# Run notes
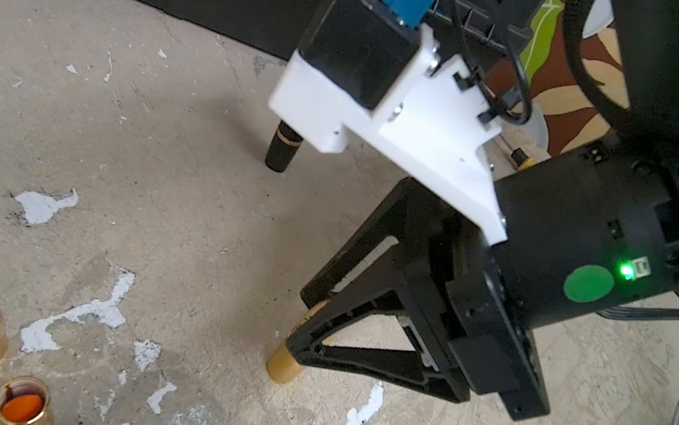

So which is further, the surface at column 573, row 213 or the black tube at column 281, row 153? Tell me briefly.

The black tube at column 281, row 153.

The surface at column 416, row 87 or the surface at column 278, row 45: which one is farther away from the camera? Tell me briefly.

The surface at column 278, row 45 lies farther out.

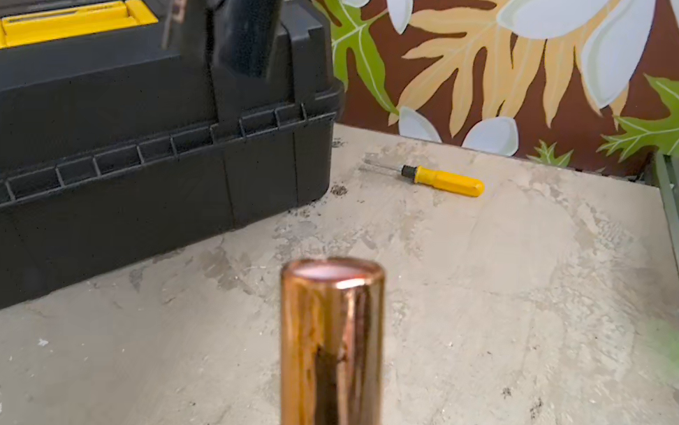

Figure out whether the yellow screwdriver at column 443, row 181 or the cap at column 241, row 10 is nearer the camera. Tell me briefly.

It's the cap.

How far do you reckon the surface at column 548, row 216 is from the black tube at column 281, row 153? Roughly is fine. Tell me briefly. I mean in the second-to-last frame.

Close to 221 millimeters.

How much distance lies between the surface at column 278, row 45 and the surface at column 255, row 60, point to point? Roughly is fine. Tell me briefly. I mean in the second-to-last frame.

Best guess: 25 millimeters.

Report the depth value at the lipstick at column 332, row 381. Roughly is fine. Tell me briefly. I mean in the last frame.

The lipstick at column 332, row 381 sits about 64 millimeters away.

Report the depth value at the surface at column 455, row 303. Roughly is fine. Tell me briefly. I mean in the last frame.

398 millimeters.

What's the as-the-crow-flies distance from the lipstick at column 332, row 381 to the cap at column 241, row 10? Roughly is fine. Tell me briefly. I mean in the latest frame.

It's about 65 millimeters.

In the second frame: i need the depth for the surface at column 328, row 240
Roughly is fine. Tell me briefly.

Roughly 458 millimeters.

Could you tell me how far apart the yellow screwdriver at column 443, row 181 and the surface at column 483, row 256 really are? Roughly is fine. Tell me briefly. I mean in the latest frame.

I get 105 millimeters.

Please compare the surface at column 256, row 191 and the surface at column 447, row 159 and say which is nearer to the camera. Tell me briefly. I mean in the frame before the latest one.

I'd say the surface at column 447, row 159.

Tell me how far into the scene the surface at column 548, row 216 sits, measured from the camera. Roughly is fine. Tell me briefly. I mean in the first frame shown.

I'd say 161 millimeters.

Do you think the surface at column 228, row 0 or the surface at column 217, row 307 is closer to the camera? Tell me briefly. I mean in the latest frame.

The nearer one is the surface at column 228, row 0.

